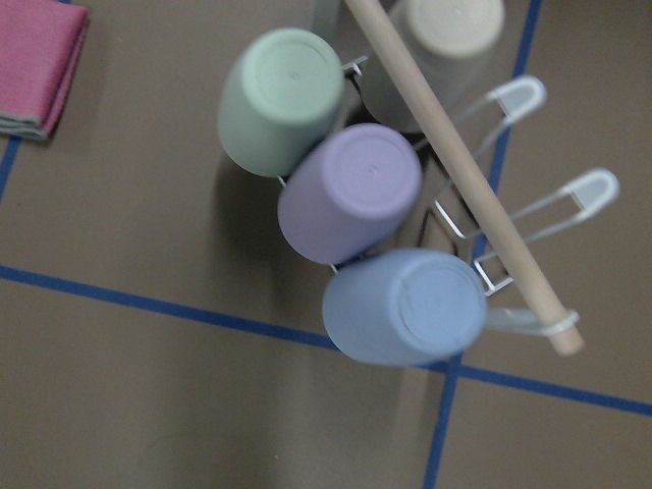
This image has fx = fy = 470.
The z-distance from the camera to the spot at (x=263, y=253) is 388 millimeters.
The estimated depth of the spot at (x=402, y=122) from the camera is 347 millimeters.
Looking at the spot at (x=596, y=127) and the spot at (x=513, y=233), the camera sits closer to the spot at (x=513, y=233).
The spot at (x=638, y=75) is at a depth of 426 millimeters.
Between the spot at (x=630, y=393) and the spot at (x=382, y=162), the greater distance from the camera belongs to the spot at (x=630, y=393).
